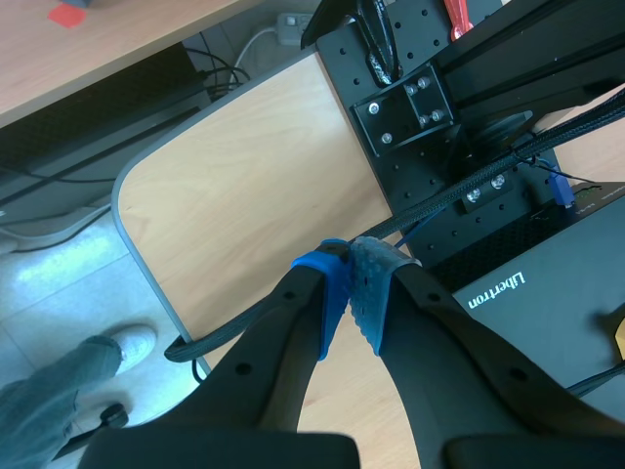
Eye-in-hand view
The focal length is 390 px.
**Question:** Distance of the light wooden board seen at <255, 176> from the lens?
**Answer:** Approx. 36.7 cm.

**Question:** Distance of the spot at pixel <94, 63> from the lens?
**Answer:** Approx. 34.8 cm.

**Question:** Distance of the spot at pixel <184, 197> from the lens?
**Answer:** Approx. 35.8 cm.

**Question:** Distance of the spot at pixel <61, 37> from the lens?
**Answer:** Approx. 34.1 cm.

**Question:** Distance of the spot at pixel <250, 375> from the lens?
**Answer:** Approx. 6.8 cm.

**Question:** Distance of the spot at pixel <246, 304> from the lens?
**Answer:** Approx. 38.1 cm.

